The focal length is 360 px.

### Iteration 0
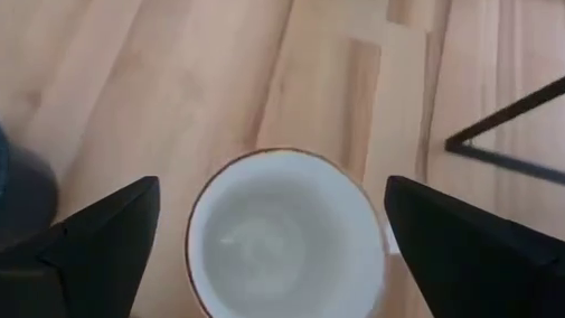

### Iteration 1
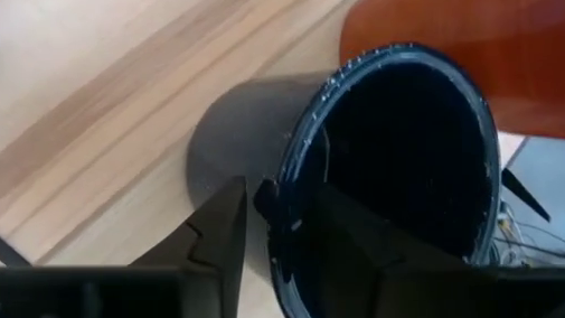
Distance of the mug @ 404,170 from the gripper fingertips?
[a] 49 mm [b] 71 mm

b

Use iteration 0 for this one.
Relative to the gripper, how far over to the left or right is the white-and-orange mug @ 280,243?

6 mm right.

